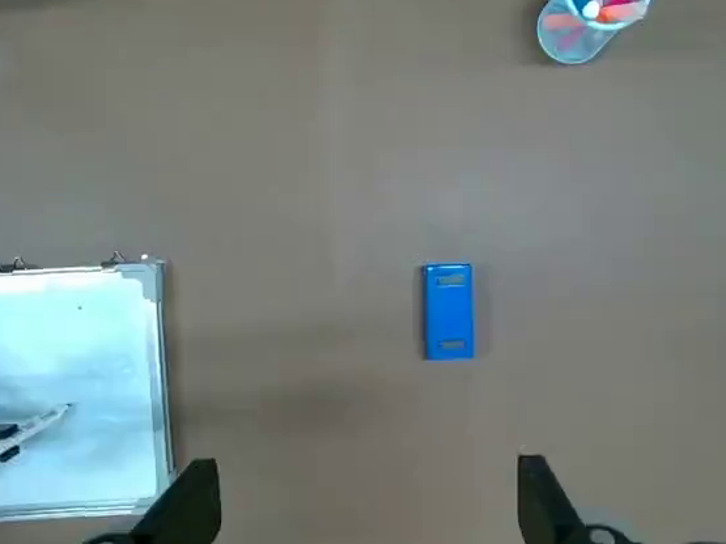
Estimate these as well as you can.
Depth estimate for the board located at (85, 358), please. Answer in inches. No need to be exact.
Approximately 23 inches.
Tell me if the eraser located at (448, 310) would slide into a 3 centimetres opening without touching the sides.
no
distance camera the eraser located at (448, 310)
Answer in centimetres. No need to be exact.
It's 57 centimetres away.
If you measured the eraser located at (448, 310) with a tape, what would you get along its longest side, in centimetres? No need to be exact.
close to 11 centimetres
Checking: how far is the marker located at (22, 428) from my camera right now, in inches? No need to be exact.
Approximately 22 inches.
